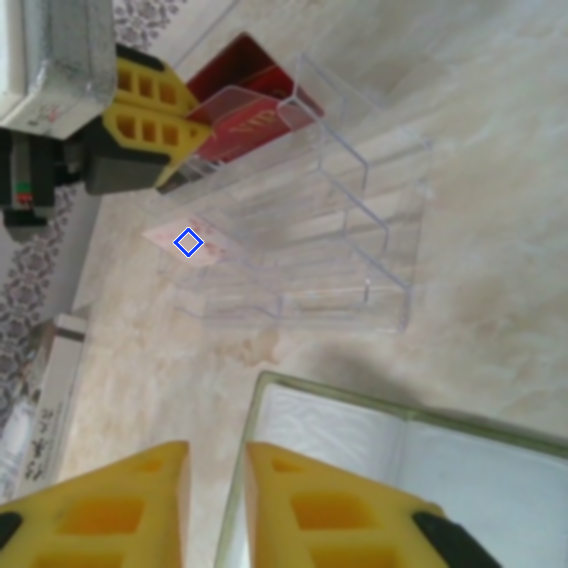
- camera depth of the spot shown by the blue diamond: 345 millimeters
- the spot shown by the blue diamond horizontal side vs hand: left
